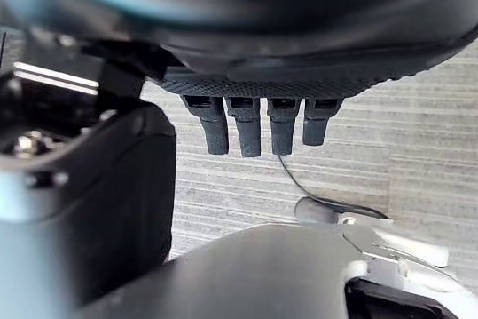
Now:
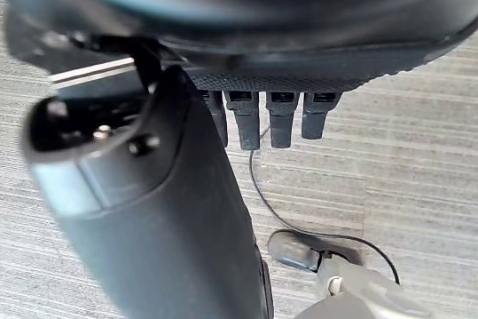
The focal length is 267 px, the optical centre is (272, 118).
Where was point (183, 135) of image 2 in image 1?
on the gripper
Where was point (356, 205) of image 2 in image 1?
[380, 172]
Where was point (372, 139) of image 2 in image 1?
[395, 105]
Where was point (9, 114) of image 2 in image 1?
hidden
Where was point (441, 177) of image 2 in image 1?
[470, 141]
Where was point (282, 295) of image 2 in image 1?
hidden
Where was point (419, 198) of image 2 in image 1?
[447, 164]
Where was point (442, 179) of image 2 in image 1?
[471, 143]
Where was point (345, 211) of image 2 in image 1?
[370, 179]
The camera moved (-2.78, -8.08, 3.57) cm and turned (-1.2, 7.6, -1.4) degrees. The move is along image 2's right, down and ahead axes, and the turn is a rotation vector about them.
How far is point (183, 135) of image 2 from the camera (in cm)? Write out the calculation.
Same point in image 1: it moves with the camera, so can't triangulate
Depth by eye ≈ 6.5 cm
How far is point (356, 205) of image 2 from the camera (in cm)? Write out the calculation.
Same point in image 1: (380, 172)
Lens distortion: small
Corrected for the turn = (380, 172) rotated by (1.2, -7.6, 1.4) degrees = (339, 166)
Disparity in y = 166 - 205 = -39 px
Pixels from centre = 166 - 118 = 48 px
Depth = (focal length * move down - pixels from centre * move ahead) / disparity = (267 * (-8.08) - 48 * 3.57) / (-39) = (-2157.36 - 171.36) / (-39) = -2328.72 / (-39) = 59.7 cm
